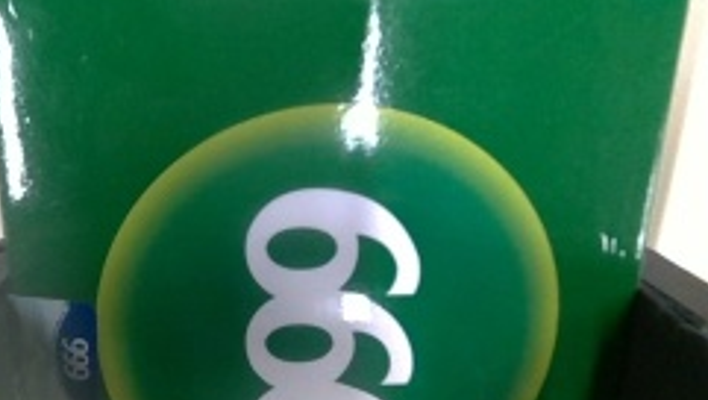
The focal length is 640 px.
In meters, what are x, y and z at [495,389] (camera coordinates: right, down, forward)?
(0.017, 0.023, 0.080)

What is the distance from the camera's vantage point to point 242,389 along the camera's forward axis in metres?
0.07

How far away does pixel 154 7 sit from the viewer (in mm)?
65

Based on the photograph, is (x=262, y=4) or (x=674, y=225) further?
(x=674, y=225)

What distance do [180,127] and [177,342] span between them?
0.083ft

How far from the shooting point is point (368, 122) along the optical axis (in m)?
0.07

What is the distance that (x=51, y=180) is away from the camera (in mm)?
68

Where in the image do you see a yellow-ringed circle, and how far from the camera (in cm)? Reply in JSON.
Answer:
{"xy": [321, 327], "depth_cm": 7.5}

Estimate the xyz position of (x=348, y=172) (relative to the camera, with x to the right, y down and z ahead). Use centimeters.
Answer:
(-0.1, -0.3, 7.1)

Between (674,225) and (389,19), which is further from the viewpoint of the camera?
(674,225)

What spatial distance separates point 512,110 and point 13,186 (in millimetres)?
56

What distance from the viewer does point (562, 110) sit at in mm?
74

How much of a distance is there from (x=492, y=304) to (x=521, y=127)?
0.02m

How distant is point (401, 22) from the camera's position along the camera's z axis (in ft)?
0.23

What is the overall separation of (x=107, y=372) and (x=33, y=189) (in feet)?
0.08

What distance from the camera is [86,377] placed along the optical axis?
0.07m

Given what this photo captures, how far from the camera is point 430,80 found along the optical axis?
71mm
